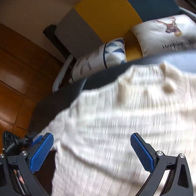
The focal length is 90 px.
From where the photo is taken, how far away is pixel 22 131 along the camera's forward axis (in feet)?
2.468

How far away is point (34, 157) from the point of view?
0.053m

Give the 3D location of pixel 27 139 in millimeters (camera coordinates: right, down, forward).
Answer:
(-212, 123, 204)

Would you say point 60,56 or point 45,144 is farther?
point 60,56

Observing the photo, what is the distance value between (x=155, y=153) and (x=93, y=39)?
851 mm

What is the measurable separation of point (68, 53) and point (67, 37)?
0.722 feet

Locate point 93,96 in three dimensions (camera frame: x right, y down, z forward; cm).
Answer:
(-1.1, -0.2, 24.1)

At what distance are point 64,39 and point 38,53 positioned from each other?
581mm

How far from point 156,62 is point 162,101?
0.378 feet

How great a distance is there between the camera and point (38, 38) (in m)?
0.915

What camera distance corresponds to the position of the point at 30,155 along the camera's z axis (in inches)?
2.09

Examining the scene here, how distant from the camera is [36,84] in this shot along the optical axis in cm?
100.5

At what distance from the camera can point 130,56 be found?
56.8 centimetres

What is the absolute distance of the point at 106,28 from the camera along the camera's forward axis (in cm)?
58.5

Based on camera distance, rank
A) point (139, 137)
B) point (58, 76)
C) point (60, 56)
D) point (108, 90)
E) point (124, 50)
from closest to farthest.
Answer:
1. point (139, 137)
2. point (108, 90)
3. point (124, 50)
4. point (58, 76)
5. point (60, 56)

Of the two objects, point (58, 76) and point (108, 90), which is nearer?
point (108, 90)

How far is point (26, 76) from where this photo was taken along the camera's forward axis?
0.899m
